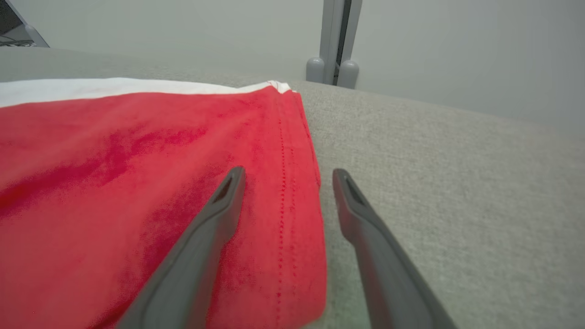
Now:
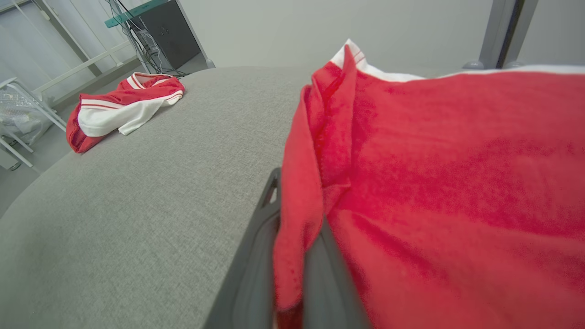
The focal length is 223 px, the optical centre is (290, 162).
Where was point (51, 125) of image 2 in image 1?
out of view
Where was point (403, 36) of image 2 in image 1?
[248, 22]
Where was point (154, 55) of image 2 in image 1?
out of view
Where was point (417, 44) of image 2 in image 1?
[263, 32]
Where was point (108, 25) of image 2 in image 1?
out of view
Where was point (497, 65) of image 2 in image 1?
[336, 62]
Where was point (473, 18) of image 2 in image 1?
[309, 10]
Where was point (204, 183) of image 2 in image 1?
out of view
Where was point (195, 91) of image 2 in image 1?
out of view
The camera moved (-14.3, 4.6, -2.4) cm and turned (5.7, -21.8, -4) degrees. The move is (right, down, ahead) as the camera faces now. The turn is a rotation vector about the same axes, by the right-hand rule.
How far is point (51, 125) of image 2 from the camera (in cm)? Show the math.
In image 1: out of view, so can't triangulate
Depth ~ 184.5 cm
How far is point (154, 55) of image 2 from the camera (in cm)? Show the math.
In image 1: out of view, so can't triangulate
Depth ~ 182.3 cm
